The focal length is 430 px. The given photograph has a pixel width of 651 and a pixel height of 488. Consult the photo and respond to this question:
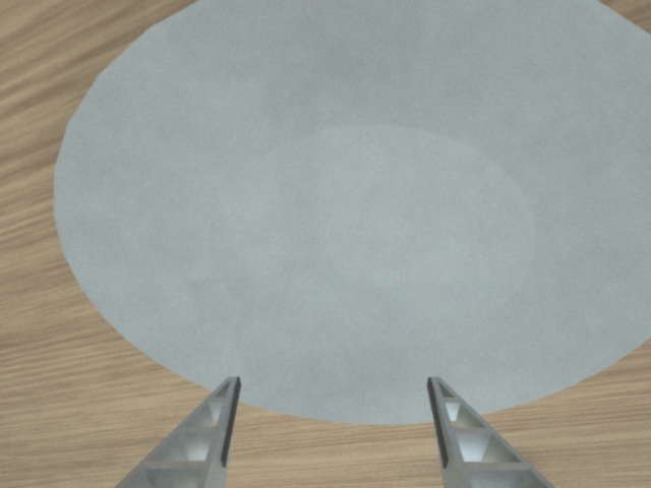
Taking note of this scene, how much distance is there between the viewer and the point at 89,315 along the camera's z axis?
233 millimetres

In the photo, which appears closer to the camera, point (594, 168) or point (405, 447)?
point (594, 168)

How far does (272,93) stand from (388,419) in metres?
0.197

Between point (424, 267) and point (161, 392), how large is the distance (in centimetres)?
21.0

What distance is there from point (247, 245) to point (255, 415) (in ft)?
0.586

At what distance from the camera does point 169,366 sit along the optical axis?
8.66 inches

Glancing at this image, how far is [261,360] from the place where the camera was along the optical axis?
23.2 centimetres

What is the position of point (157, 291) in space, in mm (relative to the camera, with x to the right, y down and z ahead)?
(-74, 21, 191)

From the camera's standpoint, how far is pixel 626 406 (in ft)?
0.873

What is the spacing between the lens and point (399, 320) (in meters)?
0.212

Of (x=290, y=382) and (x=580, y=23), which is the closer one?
(x=580, y=23)

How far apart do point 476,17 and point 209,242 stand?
0.127 meters

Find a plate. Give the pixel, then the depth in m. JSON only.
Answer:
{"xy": [369, 199], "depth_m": 0.160}

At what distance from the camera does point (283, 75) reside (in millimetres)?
120

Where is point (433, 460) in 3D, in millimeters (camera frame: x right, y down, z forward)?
(87, 174, 350)

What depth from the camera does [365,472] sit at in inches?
14.98

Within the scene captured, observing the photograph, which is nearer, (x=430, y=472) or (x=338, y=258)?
(x=338, y=258)

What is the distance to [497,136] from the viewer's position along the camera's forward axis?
0.443ft
